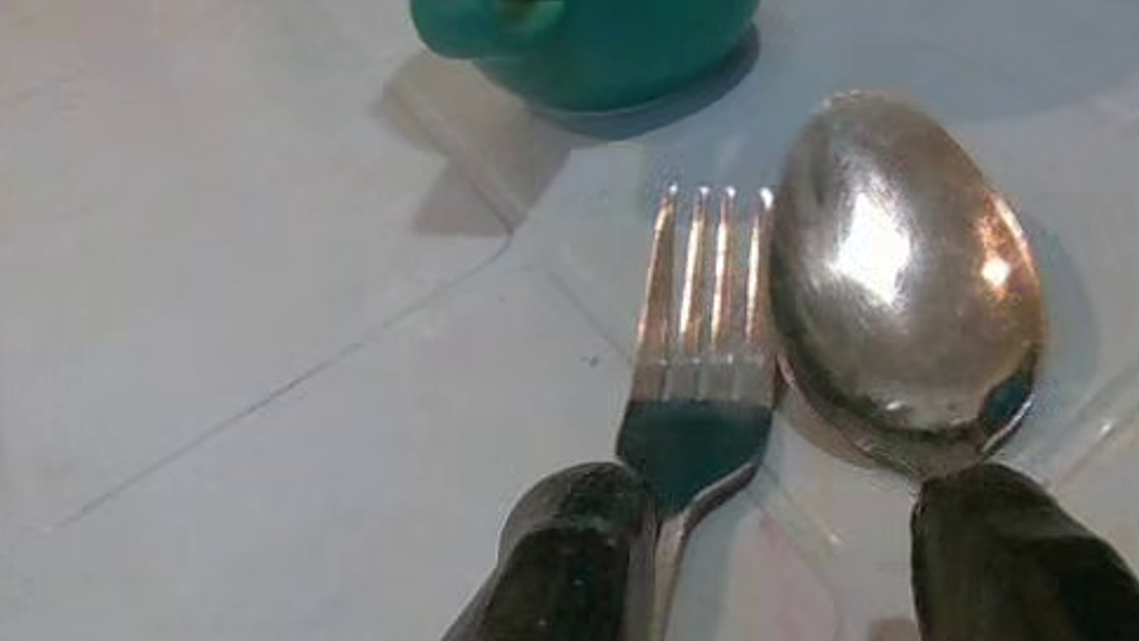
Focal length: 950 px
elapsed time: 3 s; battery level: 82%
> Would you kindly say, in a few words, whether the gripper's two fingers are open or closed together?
Open, spread apart
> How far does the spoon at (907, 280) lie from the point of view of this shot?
128 millimetres.
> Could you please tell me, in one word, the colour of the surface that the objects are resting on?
White
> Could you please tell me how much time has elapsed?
The elapsed time is 3 seconds.
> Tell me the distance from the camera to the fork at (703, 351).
145 millimetres.
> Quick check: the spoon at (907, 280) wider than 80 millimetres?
No.
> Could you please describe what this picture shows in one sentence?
A fork and a shiny metal spoon lie side by side on a pale surface between two dark gripper fingers, with part of a green object at the top.
